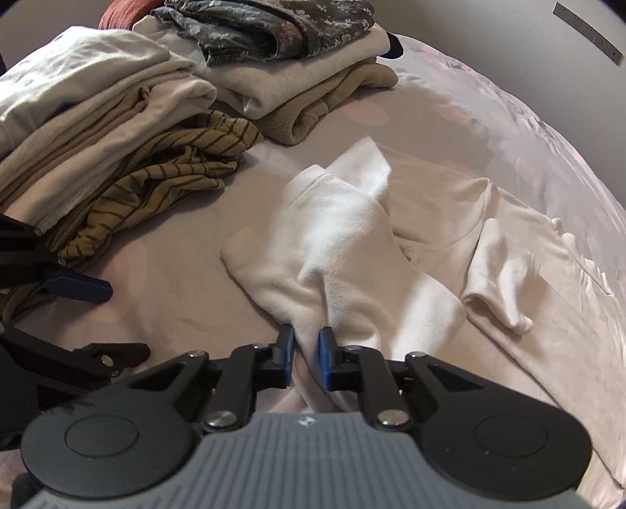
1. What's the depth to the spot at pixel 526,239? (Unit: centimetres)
25.8 centimetres
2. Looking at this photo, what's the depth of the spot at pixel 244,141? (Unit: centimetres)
21.9 centimetres
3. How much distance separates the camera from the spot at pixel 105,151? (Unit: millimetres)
156 millimetres
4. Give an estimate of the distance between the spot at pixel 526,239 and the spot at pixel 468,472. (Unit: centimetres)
31.4 centimetres
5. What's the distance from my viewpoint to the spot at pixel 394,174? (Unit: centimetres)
27.1 centimetres
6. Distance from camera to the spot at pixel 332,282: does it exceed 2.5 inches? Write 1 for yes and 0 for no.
1
